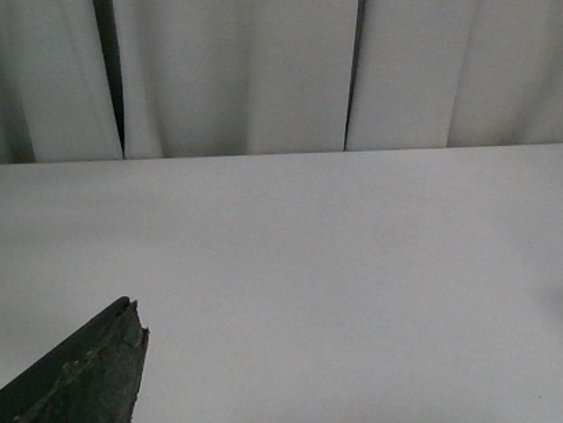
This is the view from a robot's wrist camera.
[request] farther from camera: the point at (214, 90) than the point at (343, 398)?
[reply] Yes
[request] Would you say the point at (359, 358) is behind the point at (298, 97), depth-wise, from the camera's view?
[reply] No
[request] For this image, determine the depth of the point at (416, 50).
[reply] 18.9 in
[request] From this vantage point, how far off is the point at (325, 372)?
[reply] 13.1 in
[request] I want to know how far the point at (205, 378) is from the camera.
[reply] 13.0 in
